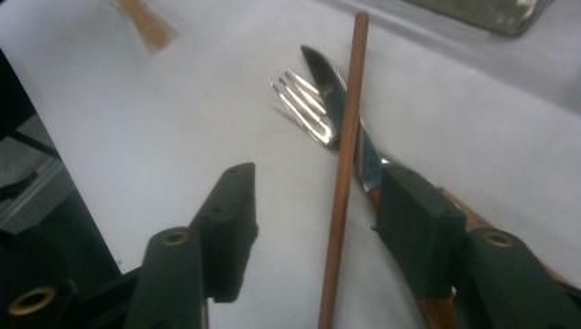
What's the z-distance of the spot at pixel 76,104 from the camera in millimeters?
244
Is the spot at pixel 574,215 or the spot at pixel 370,78 the nearer one?
spot at pixel 574,215
Estimate depth: the spot at pixel 561,136. (Unit: millimeters)
136
does the spot at pixel 476,202 exceed 200 mm in distance from the camera
no
What distance separates the spot at pixel 466,115 from the camera in millimeters?
152
the camera and the spot at pixel 369,167 less than 400 mm apart?
yes
